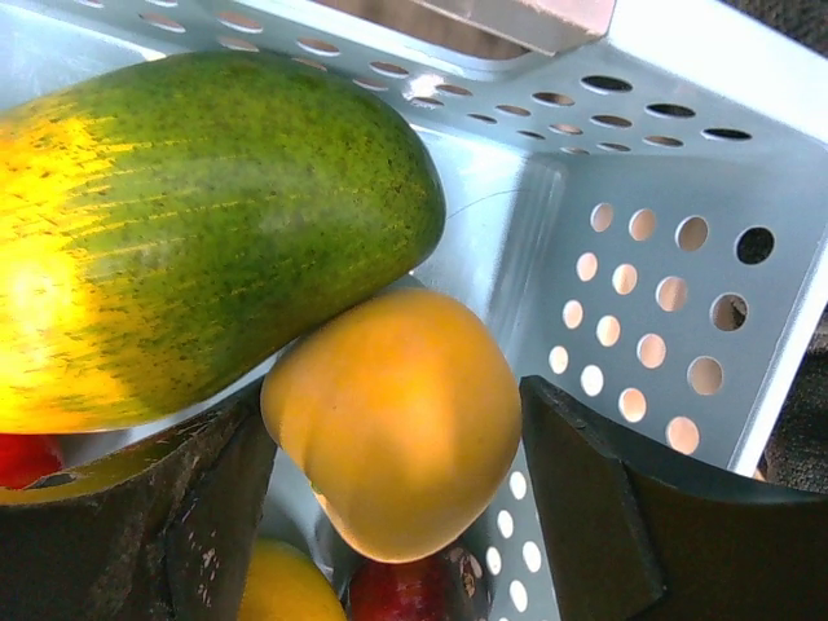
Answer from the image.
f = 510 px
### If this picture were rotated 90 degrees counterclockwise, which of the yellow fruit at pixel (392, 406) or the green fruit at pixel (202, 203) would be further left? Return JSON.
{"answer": "the green fruit"}

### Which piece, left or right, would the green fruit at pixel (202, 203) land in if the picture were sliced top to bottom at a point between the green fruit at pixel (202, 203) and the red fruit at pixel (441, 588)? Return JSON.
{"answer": "left"}

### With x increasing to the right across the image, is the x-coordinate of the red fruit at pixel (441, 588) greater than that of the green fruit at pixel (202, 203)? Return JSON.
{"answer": "yes"}

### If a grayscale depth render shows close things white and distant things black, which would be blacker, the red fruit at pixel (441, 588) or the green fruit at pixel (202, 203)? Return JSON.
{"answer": "the red fruit"}

